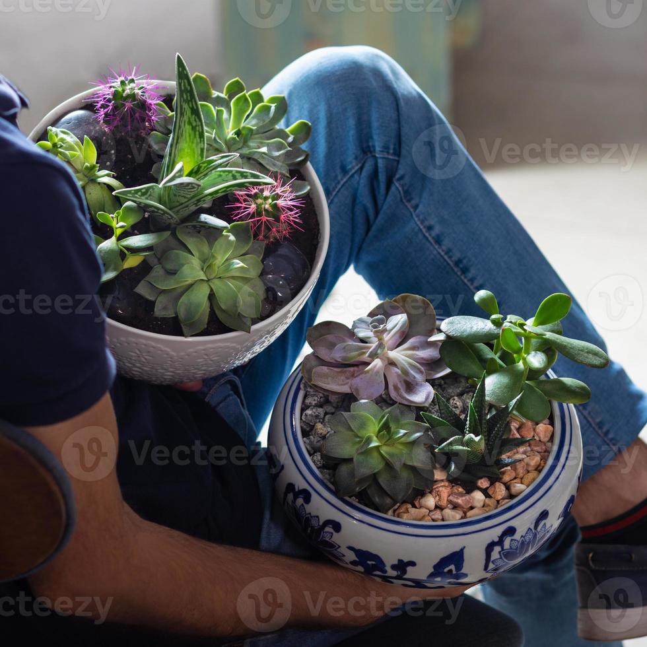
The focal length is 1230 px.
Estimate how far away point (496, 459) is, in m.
1.002
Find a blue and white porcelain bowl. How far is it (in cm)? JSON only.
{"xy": [422, 538], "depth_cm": 96.6}
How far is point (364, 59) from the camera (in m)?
1.206
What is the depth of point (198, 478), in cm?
105.3
